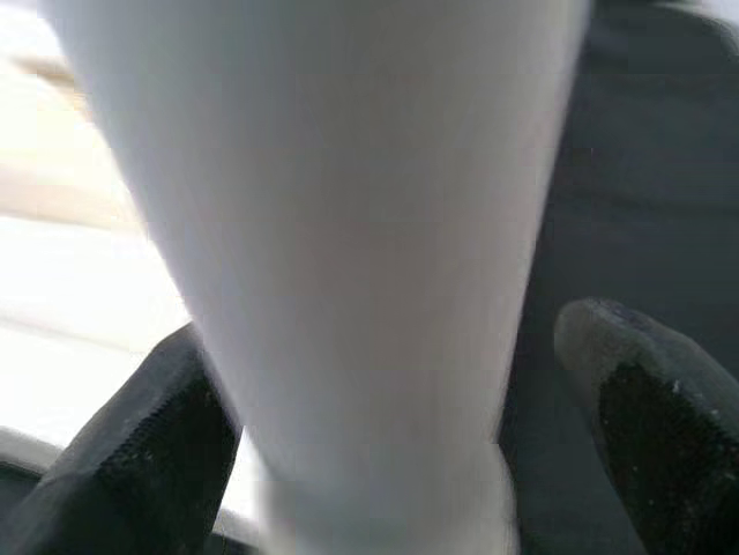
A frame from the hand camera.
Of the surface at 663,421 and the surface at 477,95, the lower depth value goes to the surface at 477,95.
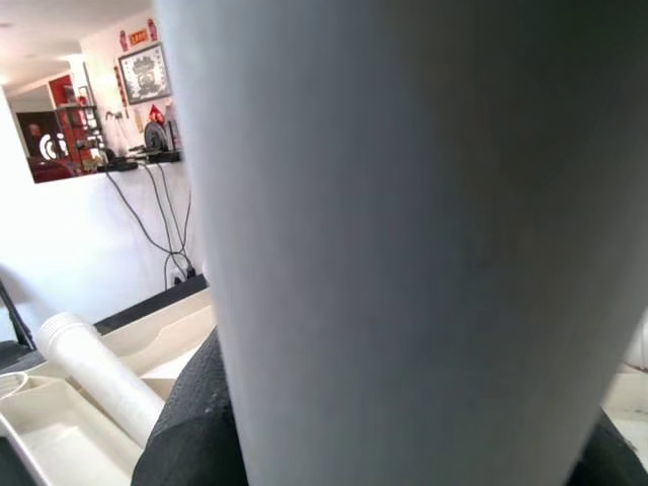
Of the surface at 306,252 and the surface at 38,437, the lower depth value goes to the surface at 306,252.
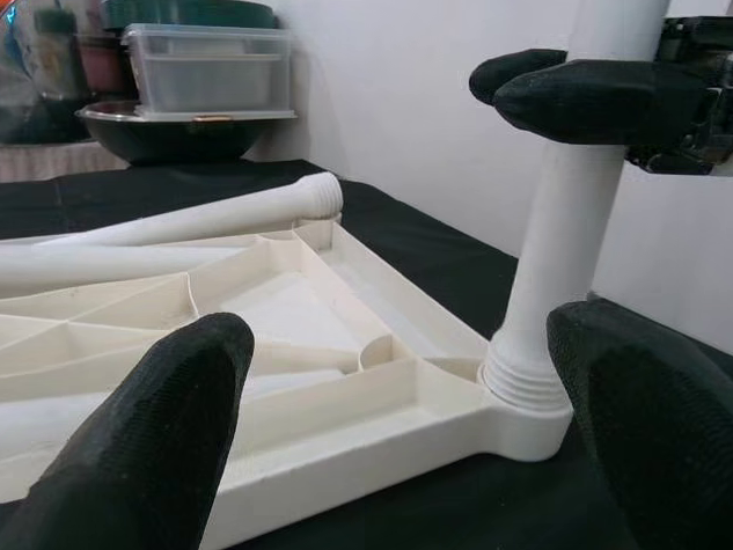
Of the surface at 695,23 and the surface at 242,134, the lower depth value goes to the surface at 695,23.
